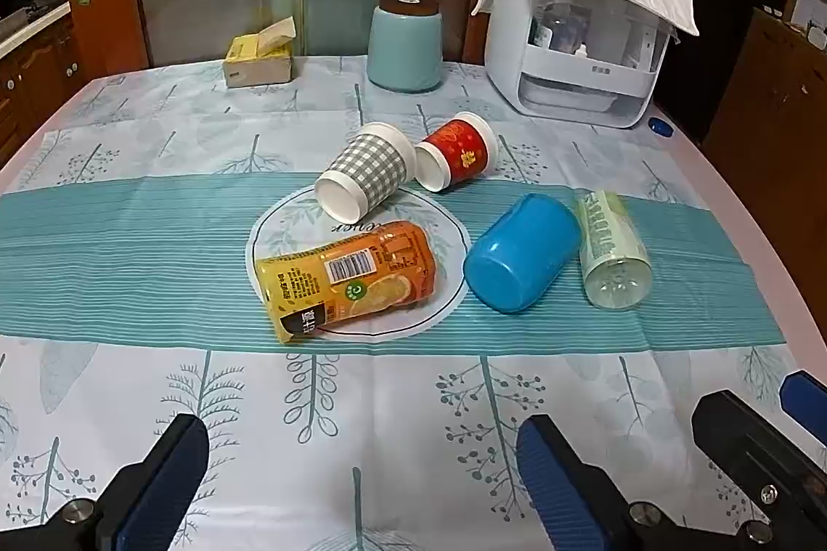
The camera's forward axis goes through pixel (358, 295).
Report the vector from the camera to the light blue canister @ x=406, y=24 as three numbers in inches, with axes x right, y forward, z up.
(2.7, 20.9, 15.2)
